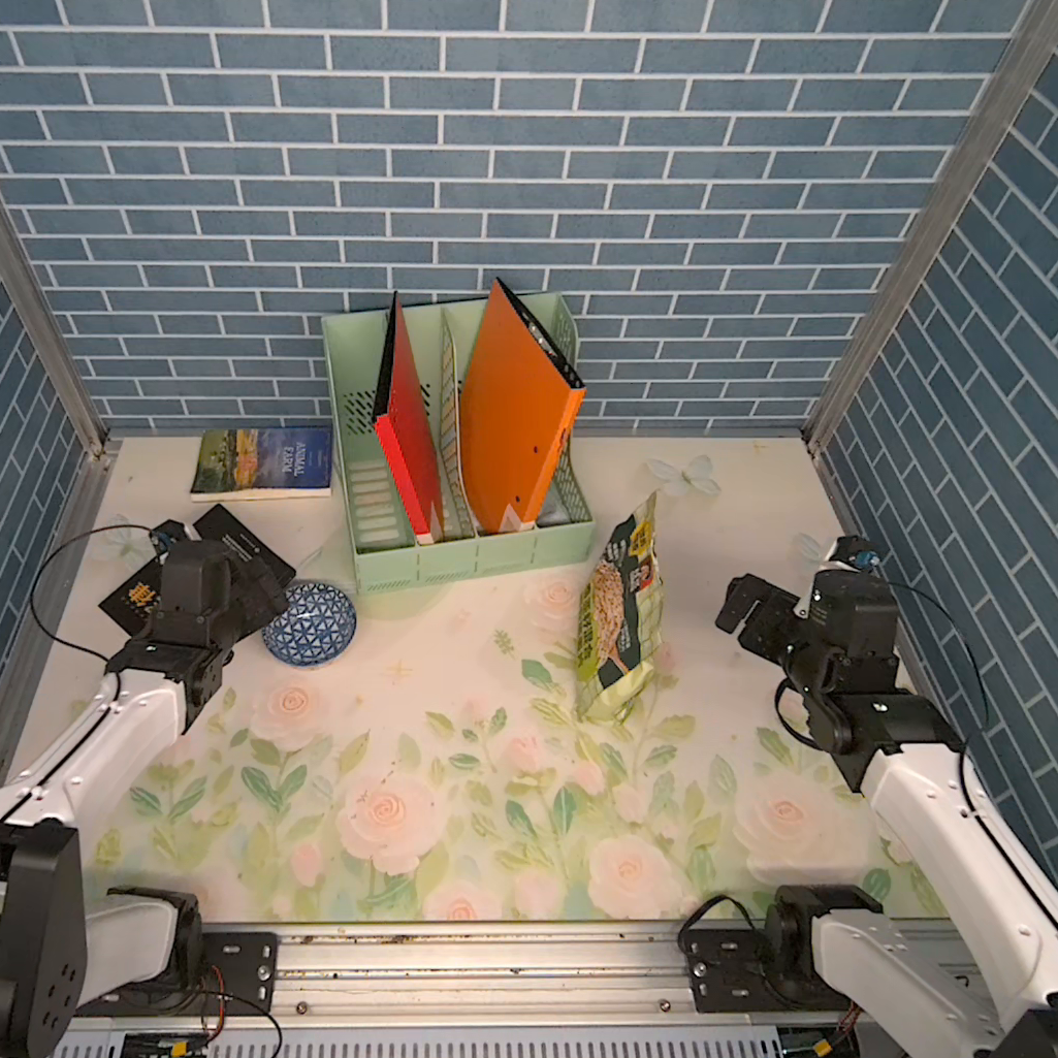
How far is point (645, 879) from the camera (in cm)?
81.4
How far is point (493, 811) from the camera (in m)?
0.86
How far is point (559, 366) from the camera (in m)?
0.87
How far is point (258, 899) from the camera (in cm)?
79.6
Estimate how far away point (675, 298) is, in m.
1.08
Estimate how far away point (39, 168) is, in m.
0.93
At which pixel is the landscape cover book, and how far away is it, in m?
(232, 463), 1.180 m
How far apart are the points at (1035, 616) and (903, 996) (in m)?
0.49
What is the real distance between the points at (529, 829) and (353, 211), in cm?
77.5
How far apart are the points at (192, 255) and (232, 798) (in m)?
0.69
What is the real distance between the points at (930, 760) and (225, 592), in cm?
58.4
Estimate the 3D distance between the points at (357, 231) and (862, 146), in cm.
62.4
